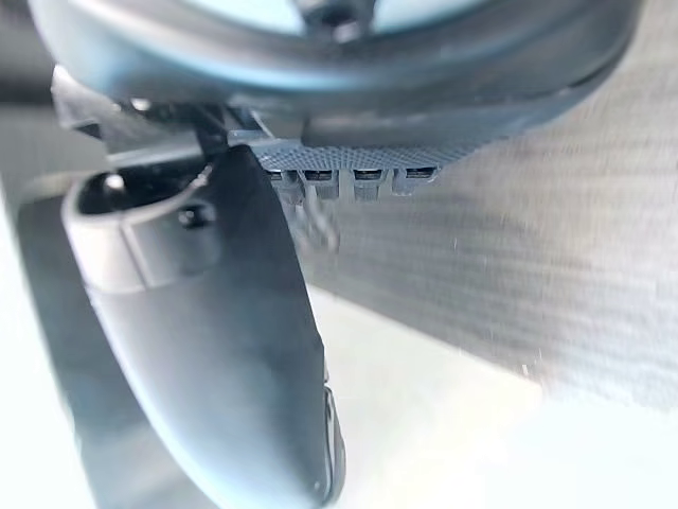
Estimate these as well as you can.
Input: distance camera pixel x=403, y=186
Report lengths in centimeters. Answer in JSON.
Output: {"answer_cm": 10.8}
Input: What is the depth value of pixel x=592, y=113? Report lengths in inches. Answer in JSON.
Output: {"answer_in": 19.8}
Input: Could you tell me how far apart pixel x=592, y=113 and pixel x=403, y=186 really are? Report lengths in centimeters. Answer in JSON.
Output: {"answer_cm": 58.1}
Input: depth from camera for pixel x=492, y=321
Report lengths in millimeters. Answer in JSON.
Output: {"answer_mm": 706}
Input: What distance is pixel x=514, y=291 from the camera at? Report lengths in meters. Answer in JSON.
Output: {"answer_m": 0.655}
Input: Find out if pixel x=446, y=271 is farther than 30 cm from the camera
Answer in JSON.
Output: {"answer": true}
